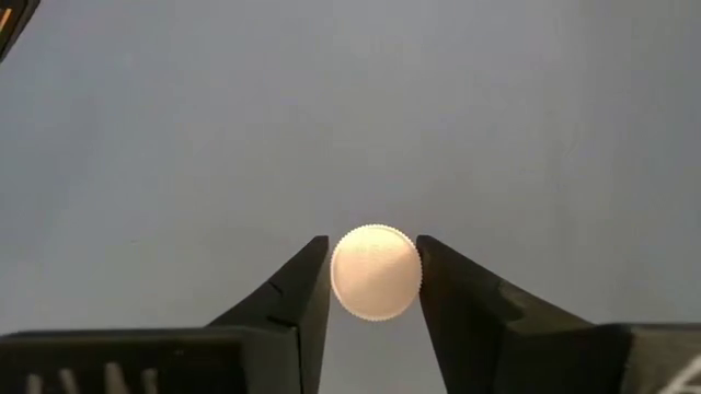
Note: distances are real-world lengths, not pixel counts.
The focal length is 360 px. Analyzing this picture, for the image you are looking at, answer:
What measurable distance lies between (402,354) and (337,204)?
0.231ft

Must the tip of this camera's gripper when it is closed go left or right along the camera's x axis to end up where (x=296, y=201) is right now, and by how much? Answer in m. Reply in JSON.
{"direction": "left", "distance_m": 0.035}

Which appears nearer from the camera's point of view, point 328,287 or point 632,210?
point 328,287

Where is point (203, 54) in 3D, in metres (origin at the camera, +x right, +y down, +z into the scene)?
(-0.080, -0.077, 0.196)

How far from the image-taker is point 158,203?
0.174 m

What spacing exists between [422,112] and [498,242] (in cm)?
7.1

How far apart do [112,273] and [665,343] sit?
19.5cm

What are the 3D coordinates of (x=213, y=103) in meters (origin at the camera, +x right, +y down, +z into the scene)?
(-0.071, -0.048, 0.187)

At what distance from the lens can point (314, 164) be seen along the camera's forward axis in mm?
174

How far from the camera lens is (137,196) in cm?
17.6

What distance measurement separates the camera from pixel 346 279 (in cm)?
9.9

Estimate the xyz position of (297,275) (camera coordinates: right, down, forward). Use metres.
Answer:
(-0.011, 0.017, 0.078)

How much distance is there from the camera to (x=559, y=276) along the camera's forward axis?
152mm

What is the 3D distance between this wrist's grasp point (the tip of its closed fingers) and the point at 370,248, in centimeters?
1.2

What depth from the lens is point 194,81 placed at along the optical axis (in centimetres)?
19.2

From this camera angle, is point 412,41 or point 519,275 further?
point 412,41

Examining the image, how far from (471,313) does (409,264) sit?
2.8 centimetres

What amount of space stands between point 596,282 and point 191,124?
0.203m

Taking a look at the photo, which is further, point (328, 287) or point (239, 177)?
point (239, 177)

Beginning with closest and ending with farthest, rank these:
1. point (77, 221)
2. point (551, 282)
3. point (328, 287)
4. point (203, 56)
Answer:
point (328, 287) → point (551, 282) → point (77, 221) → point (203, 56)

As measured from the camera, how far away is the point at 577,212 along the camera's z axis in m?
0.158

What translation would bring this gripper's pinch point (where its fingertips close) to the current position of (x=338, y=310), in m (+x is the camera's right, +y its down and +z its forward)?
(-0.014, 0.032, 0.046)

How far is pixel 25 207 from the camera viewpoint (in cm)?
17.9

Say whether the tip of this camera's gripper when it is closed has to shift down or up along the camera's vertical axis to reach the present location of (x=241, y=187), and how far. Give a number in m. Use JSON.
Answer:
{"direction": "up", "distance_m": 0.022}

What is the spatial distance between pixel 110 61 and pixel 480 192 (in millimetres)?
211

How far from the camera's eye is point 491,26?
0.187 m

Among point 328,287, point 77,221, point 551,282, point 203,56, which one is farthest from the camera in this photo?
point 203,56
